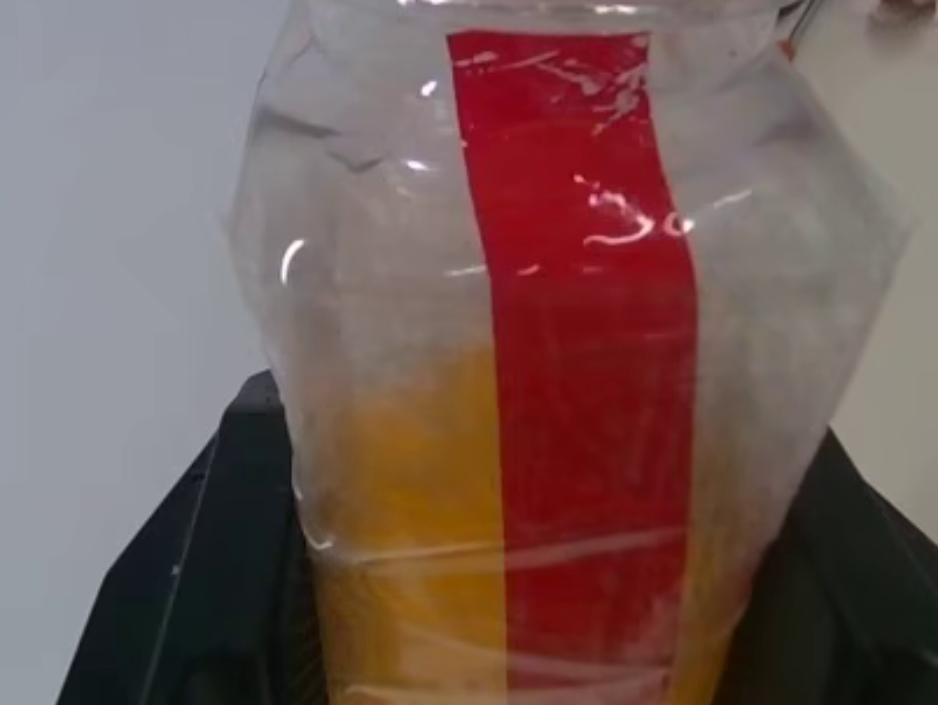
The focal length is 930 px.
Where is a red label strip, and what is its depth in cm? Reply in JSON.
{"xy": [584, 232], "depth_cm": 5.6}
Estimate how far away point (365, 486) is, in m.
0.061
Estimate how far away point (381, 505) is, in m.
0.061
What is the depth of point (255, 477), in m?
0.067
